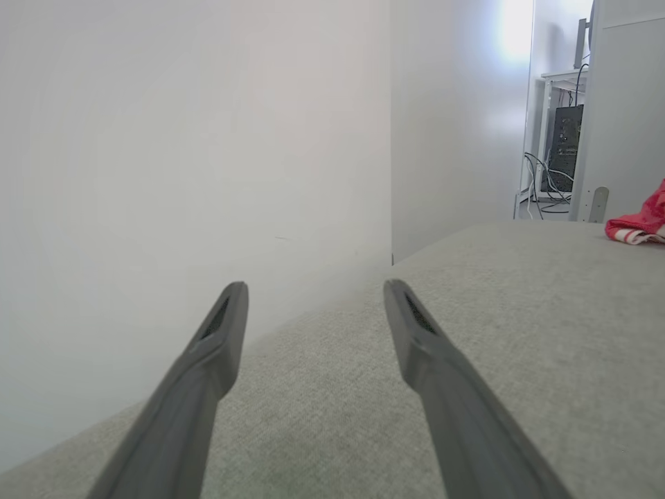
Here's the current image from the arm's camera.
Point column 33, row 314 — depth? 24.6 cm
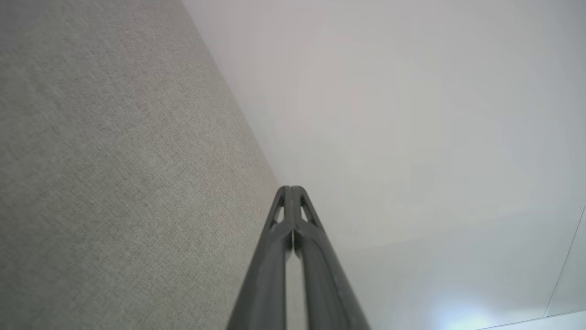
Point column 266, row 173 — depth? 41.1 cm
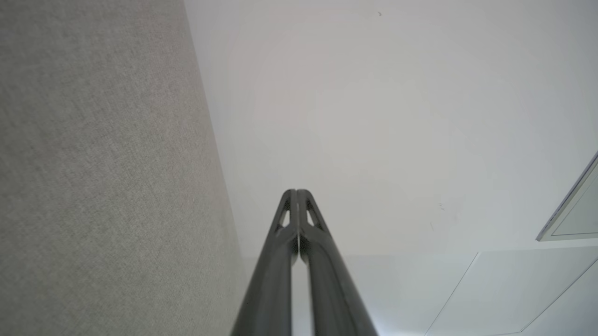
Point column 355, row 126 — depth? 55.2 cm
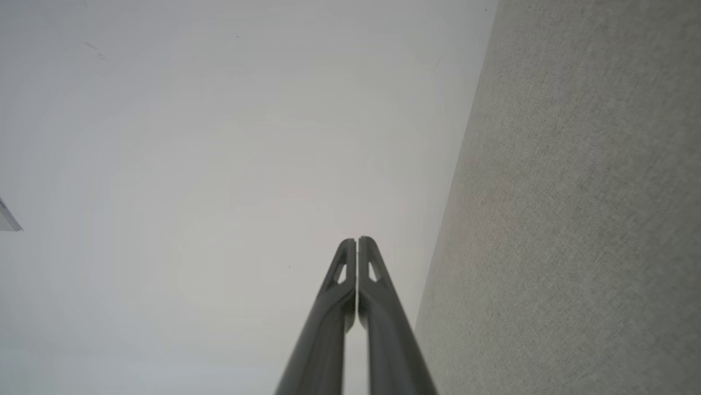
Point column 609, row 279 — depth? 15.0 cm
